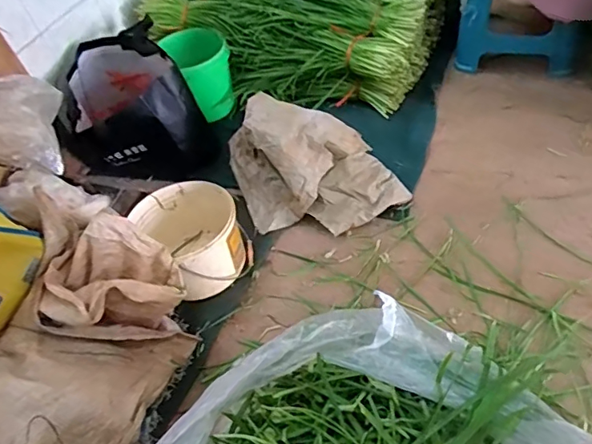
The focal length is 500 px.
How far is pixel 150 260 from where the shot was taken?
896 mm

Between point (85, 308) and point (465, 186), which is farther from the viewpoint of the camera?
point (465, 186)

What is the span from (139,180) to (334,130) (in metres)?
0.509

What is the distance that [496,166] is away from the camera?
111.5cm

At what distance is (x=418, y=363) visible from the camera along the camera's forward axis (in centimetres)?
55.7

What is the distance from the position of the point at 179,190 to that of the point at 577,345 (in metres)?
0.798

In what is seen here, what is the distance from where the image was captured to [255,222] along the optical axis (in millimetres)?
1097

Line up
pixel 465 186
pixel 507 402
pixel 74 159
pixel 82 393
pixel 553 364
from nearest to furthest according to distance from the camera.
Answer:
pixel 507 402
pixel 82 393
pixel 553 364
pixel 465 186
pixel 74 159

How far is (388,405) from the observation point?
0.573 meters

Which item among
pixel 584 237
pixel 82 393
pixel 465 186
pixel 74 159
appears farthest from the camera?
pixel 74 159

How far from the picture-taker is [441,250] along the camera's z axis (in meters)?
0.998

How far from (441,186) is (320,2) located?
56.5 centimetres

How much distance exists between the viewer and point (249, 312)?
0.978 m

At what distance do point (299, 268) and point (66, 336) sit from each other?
44.4 cm

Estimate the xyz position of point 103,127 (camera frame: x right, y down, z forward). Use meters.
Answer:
(-0.397, -0.193, 1.081)

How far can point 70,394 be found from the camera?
2.336ft

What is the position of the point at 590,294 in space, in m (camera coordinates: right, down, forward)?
(0.544, 0.134, 0.886)

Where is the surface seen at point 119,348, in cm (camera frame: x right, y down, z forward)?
(-29.3, 21.3, 84.3)

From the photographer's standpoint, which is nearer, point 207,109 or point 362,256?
point 362,256

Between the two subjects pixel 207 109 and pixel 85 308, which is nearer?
pixel 85 308

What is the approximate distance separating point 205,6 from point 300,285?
79.2 cm

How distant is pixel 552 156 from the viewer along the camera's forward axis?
110.5 centimetres

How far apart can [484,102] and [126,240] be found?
925 mm
